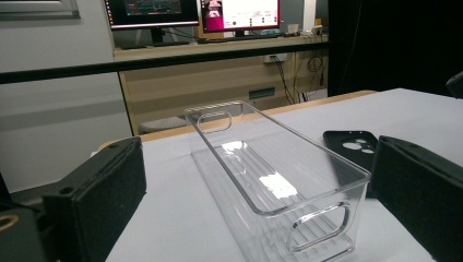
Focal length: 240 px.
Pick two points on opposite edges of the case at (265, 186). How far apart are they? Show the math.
Actual size ~ 12.8 cm
Opposite edges: (235, 240), (296, 131)
Size in pixels = sqrt((296 - 235)**2 + (240 - 131)**2) = 125 px
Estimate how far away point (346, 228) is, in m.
0.188
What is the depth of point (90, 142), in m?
1.349
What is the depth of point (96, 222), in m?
0.062
